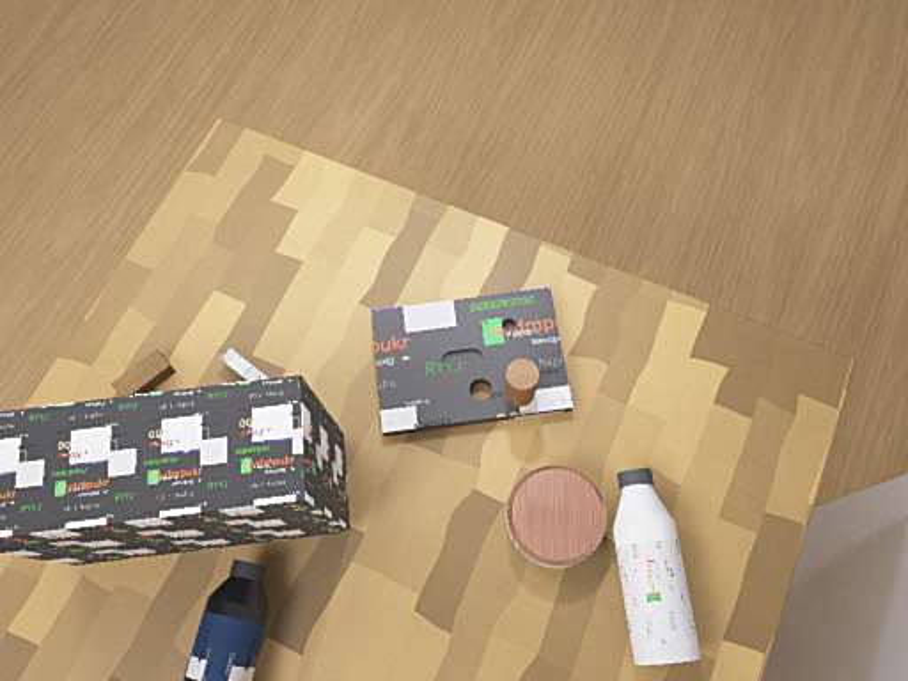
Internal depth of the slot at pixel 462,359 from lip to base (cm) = 0.5
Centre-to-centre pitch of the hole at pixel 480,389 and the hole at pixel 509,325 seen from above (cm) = 7.0
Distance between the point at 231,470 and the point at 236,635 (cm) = 16.9
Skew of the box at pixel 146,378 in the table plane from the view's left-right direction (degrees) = 41
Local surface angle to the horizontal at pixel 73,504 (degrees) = 0
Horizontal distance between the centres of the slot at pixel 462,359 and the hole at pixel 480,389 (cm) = 3.4
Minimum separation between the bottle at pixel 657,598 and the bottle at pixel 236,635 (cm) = 29.6
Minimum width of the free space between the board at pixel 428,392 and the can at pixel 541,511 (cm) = 5.4
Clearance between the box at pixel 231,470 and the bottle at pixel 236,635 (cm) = 1.5
